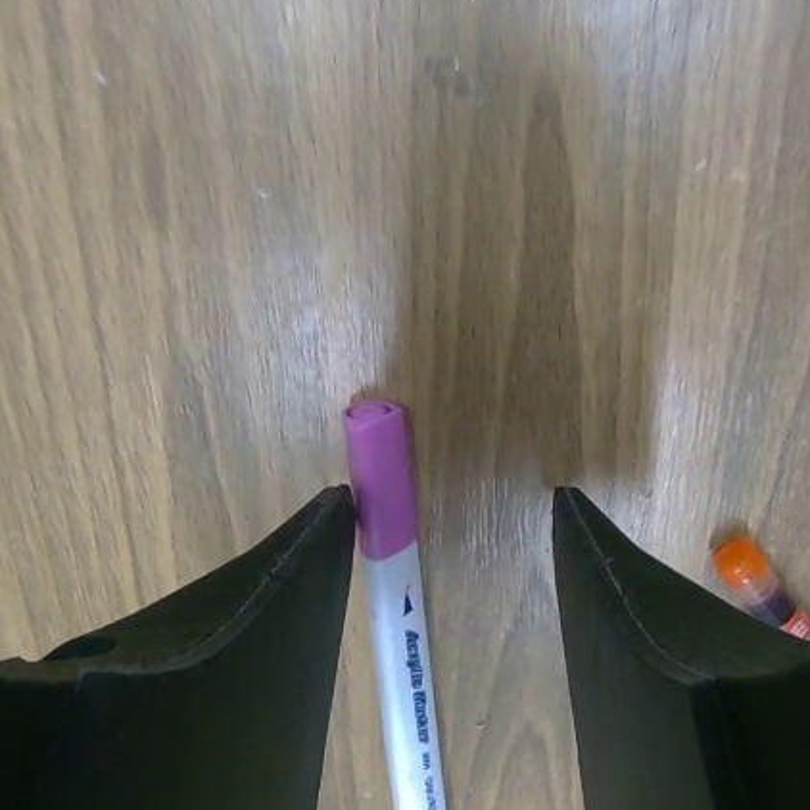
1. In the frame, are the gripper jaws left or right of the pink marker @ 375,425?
right
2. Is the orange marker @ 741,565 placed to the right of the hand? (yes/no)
yes
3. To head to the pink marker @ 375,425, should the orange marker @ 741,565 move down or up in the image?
up
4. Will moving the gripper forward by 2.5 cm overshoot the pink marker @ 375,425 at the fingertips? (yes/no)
yes
